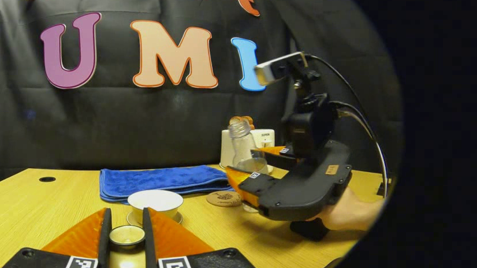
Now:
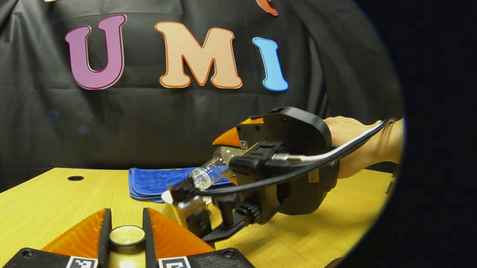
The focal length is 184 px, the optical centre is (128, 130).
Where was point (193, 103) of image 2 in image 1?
[167, 103]
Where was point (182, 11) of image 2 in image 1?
[160, 10]
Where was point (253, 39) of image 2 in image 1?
[232, 39]
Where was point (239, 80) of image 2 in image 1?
[215, 80]
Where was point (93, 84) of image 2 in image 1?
[66, 83]
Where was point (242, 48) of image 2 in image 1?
[220, 48]
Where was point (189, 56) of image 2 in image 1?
[163, 55]
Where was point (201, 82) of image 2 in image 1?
[176, 81]
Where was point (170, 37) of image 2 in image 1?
[145, 36]
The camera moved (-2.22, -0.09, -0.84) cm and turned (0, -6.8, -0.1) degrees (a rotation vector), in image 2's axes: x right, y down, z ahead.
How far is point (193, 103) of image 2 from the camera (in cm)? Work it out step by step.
In image 1: (167, 103)
Lens distortion: too large to triangulate
Estimated depth ≈ 65.4 cm
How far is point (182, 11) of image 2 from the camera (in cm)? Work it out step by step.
In image 1: (160, 10)
Lens distortion: too large to triangulate
Estimated depth ≈ 63.9 cm
